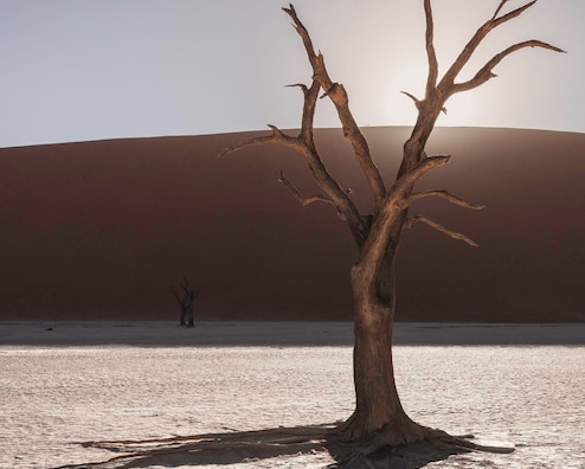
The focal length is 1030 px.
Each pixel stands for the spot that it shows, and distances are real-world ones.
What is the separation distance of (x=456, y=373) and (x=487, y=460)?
845 cm

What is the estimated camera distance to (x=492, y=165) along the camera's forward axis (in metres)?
62.5

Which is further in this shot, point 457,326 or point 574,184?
point 574,184

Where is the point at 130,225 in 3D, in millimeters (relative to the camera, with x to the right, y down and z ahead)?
(-8912, -489, 56738)

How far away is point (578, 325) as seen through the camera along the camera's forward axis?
137ft

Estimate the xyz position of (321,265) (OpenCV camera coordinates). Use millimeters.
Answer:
(1431, 1548, 50963)

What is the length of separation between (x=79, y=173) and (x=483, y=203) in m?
25.5

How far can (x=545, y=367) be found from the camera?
1742cm

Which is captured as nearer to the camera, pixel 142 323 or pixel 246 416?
pixel 246 416

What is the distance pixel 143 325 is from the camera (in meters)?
41.4

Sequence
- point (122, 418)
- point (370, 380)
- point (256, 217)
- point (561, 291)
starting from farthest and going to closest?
point (256, 217), point (561, 291), point (122, 418), point (370, 380)

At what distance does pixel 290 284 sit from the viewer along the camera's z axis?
49.6m

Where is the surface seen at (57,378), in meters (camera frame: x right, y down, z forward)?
(-3.49, 2.14, 15.31)

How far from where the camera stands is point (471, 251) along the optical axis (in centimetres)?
5161

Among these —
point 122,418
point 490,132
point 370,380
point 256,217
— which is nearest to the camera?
point 370,380

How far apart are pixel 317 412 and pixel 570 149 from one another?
57.2 meters

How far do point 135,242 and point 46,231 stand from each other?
20.0 feet

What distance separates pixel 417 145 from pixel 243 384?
6527mm

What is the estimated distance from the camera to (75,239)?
5620 cm

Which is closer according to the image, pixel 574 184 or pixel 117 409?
pixel 117 409

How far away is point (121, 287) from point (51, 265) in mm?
5296

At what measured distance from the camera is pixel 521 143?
66.2 m

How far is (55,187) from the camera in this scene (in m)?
63.1
